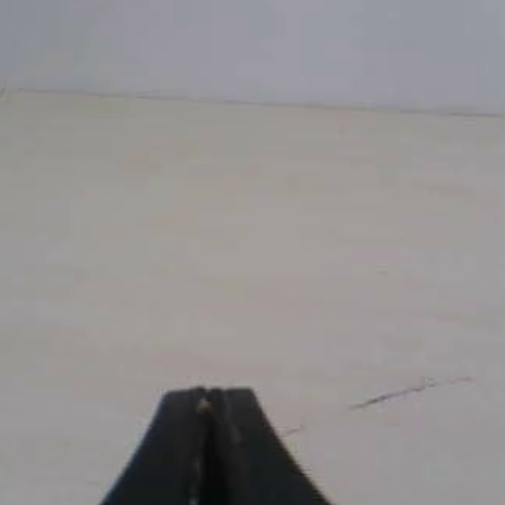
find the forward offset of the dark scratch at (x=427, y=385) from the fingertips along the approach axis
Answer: ~24.3cm
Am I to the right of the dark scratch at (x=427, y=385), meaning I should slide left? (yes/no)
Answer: No
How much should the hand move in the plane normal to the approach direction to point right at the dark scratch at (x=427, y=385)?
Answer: 11.6cm right and 13.5cm down
